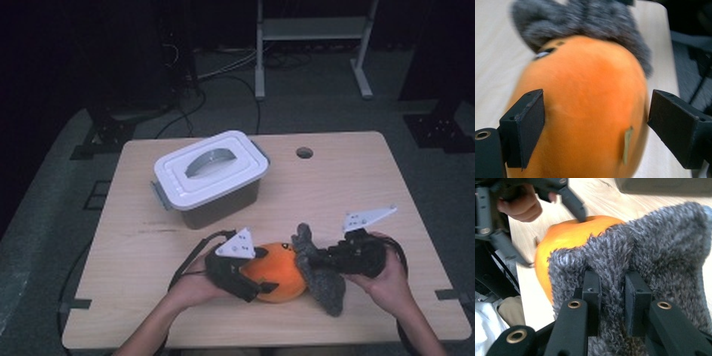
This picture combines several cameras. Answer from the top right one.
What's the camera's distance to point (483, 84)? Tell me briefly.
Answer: Approximately 21.4 centimeters.
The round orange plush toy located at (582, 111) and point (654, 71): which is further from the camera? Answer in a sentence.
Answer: That would be point (654, 71).
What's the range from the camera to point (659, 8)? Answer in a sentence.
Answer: It's roughly 38.5 centimeters from the lens.
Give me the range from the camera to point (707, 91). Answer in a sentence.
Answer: I'd estimate 114.7 centimeters.
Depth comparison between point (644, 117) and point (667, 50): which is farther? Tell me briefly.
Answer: Point (667, 50), by depth.
